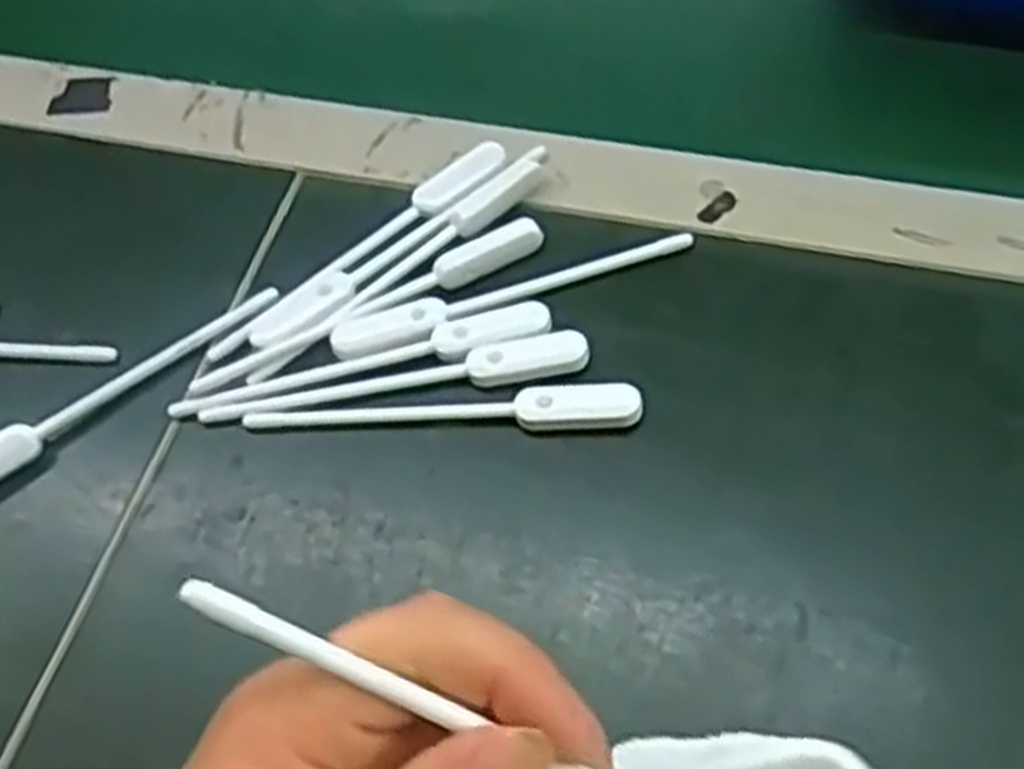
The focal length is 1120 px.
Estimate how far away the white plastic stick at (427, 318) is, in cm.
42.3
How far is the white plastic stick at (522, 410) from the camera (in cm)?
39.9
